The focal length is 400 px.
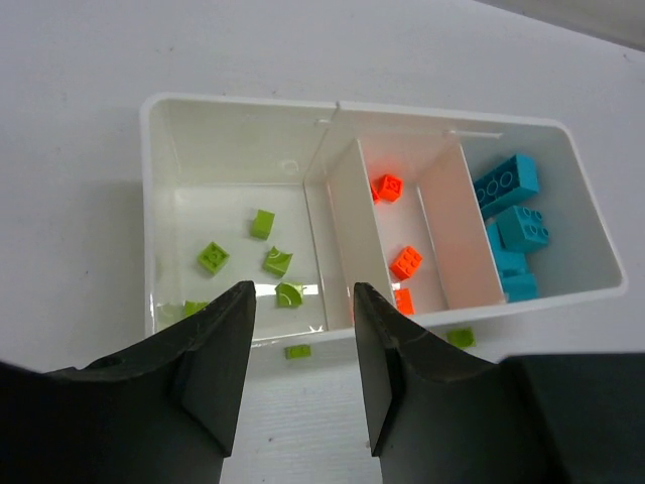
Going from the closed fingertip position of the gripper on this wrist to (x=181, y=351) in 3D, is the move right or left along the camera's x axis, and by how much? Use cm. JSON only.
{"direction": "left", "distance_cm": 2.4}

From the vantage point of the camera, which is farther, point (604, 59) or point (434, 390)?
point (604, 59)

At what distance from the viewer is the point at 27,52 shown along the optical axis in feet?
0.96

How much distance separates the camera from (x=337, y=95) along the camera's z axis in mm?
373

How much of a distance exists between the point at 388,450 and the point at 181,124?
0.709ft

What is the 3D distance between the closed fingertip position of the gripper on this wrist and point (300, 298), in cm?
14.0

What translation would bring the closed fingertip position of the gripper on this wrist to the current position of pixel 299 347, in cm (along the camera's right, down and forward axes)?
(-1.2, 5.4, 13.0)

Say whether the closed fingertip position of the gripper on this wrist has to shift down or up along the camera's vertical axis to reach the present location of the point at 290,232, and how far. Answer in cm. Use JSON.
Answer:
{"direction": "up", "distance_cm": 2.8}

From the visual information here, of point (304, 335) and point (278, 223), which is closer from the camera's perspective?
point (304, 335)

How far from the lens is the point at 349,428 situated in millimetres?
277

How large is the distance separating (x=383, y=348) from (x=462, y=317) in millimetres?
154

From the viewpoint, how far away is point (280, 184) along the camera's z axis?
31.9cm

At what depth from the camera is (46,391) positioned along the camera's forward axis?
0.04 meters

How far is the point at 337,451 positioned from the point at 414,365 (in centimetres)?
23.2

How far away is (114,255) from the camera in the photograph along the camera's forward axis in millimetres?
266

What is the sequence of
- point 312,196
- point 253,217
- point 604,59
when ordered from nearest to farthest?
point 253,217 → point 312,196 → point 604,59

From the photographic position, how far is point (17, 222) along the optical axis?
25.4cm

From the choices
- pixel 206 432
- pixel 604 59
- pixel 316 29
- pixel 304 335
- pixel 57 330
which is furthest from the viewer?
pixel 604 59

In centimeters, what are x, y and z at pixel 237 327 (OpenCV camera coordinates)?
(-2.6, 2.3, 11.6)

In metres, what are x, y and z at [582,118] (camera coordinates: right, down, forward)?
(0.321, -0.161, 0.486)

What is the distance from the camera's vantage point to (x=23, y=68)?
11.37 inches

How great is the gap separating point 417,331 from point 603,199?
18.40 inches

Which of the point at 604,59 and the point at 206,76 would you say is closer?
the point at 206,76

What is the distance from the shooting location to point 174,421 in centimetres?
6.8

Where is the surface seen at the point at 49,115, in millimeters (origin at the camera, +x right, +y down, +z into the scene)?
(-200, -96, 283)

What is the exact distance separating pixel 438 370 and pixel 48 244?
27.6cm

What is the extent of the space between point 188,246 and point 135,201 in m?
0.05
